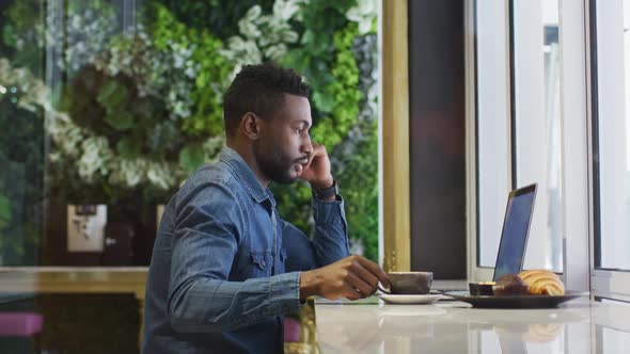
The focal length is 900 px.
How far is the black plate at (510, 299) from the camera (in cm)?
198.3
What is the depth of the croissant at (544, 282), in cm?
209.2
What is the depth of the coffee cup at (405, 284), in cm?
211.9
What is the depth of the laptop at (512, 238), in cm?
224.8
